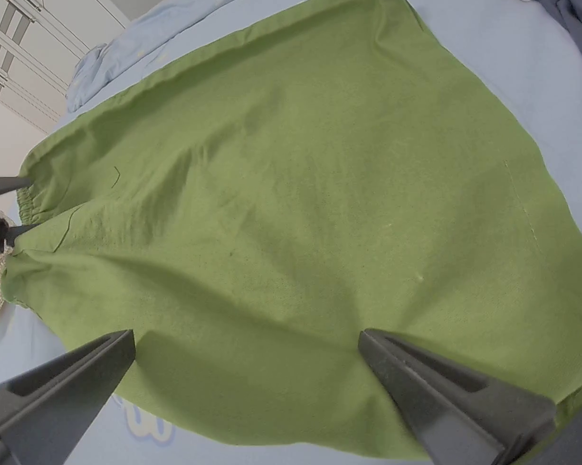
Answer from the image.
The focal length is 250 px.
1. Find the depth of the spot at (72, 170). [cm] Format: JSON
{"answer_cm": 18.4}
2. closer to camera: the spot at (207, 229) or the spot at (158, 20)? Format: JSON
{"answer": "spot at (207, 229)"}
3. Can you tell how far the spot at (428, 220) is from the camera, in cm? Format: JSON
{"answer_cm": 9.9}
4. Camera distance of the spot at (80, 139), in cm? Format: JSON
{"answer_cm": 17.1}
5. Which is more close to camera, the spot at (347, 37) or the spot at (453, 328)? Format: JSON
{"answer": "spot at (453, 328)"}
